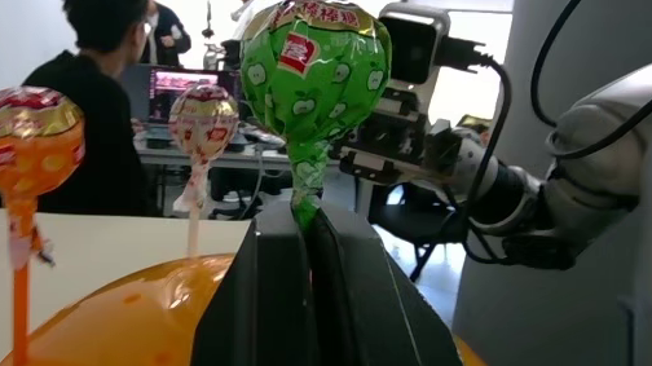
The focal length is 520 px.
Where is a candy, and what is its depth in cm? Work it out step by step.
Pixel: (313, 70)
Edges: (241, 68), (352, 129)
Apparent size = √((352 − 241)² + (129 − 68)²) = 127 px
Physical size ≈ 2.5 cm
Depth = focal length × physical size / apparent size = 520 × 2.5 / 127 = 10.2 cm
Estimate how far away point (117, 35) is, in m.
1.049
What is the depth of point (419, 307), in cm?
6.7
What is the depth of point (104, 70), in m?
1.071
